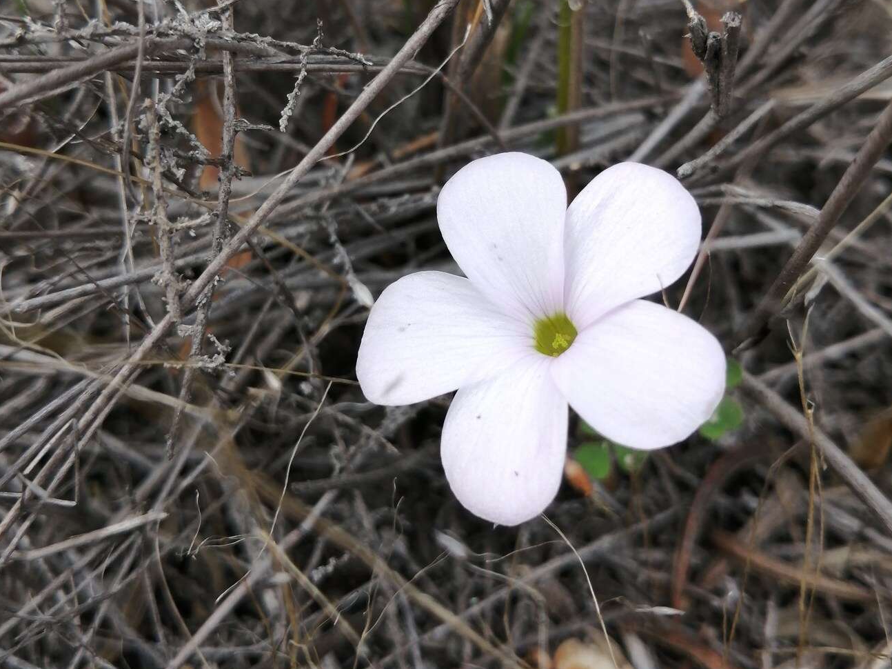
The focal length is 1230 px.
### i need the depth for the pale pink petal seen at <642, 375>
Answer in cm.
around 10.6 centimetres

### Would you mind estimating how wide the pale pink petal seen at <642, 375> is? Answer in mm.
around 13 millimetres

